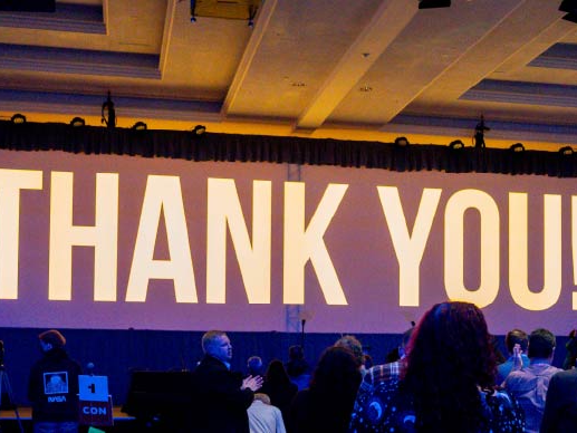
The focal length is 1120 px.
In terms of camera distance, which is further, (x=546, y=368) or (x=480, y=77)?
(x=480, y=77)

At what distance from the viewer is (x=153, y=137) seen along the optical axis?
508 inches

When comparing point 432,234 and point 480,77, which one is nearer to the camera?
point 480,77

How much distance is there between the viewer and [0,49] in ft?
37.2

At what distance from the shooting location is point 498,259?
13.9 metres

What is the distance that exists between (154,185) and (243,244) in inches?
49.4

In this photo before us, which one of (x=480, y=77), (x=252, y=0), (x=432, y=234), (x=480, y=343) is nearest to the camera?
(x=480, y=343)

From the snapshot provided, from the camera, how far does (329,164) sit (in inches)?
527

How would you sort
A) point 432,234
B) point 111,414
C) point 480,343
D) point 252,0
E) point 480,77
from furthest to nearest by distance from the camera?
point 432,234 → point 480,77 → point 252,0 → point 111,414 → point 480,343

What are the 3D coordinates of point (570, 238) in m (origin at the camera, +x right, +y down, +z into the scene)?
(3.52, 0.27, 14.13)

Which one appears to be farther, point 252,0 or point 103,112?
point 103,112

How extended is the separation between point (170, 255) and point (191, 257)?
9.9 inches

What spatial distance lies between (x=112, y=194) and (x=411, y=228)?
3629mm

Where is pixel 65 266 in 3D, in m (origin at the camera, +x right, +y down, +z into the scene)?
(-2.54, 0.56, 12.67)

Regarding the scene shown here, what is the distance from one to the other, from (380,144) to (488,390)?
35.4ft

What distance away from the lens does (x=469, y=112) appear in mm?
13530

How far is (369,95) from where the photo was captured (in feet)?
38.6

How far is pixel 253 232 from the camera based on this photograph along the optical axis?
13.2 metres

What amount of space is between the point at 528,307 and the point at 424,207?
1.78m

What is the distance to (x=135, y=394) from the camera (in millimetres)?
6869

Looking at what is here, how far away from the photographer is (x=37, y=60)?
37.6 feet

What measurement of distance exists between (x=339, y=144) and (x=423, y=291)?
2.07 metres

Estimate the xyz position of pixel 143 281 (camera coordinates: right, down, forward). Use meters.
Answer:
(-1.67, 0.75, 12.89)
